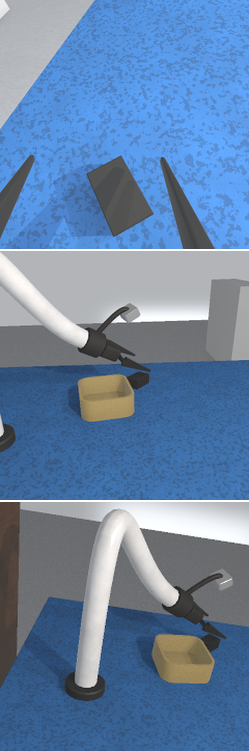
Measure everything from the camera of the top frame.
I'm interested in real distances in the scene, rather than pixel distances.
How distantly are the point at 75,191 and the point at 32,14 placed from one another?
200.5 centimetres

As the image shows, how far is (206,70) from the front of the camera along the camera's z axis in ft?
0.87

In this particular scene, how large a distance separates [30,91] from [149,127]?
18.2 cm

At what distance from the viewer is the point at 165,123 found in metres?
0.23

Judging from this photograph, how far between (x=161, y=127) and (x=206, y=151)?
0.179 feet

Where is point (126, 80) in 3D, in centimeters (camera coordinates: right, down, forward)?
(0.2, -6.1, 26.7)

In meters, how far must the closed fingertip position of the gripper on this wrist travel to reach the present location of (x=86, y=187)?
0.07

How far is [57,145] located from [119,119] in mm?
84

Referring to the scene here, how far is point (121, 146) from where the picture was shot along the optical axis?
22.2 cm

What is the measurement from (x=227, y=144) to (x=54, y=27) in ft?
5.70

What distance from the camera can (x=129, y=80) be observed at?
0.27 meters

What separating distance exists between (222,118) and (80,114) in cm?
17.2

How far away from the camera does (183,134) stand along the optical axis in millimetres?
223

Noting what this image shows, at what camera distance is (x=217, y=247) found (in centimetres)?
17.1

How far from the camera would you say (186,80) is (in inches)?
10.18

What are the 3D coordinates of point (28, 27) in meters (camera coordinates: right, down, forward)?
(-0.837, -0.849, 1.595)

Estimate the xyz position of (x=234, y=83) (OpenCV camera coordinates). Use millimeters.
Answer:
(139, -52, 251)

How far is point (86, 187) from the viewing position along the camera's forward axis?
20.2cm

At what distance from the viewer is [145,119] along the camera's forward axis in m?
0.24
